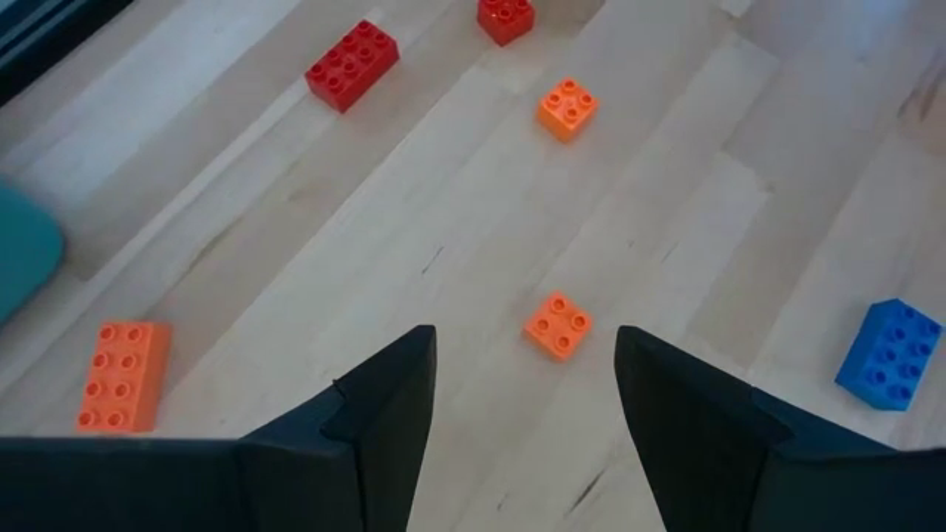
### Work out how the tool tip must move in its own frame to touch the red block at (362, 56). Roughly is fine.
Left 92 millimetres, up 83 millimetres, forward 273 millimetres

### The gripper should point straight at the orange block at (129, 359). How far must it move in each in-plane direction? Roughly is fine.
Left 216 millimetres, down 89 millimetres

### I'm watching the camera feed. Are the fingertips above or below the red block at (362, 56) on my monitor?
Below

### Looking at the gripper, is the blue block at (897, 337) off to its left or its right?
Right

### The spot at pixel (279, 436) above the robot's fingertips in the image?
No

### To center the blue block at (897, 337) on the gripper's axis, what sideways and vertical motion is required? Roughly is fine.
Right 252 millimetres, down 85 millimetres

